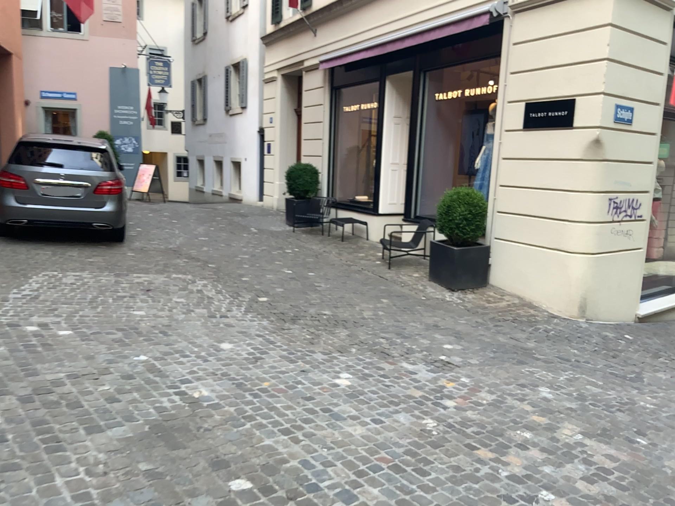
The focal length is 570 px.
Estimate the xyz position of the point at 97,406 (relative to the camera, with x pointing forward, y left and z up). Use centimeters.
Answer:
(316, 130, -85)

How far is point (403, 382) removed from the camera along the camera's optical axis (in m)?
4.25

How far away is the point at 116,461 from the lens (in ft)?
8.54

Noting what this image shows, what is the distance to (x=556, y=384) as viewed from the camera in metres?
4.64

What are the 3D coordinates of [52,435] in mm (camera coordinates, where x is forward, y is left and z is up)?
(2775, 1362, -886)

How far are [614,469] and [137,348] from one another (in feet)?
10.7

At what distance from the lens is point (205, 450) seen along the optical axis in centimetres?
281

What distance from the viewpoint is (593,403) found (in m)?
4.30

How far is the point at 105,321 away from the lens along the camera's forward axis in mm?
4848

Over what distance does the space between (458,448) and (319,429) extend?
80 centimetres

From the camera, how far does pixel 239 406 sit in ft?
11.2

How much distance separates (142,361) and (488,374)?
2.73 m

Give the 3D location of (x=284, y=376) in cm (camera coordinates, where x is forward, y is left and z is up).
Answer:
(401, 33, -87)

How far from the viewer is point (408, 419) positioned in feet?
11.7

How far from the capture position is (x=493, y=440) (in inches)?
134
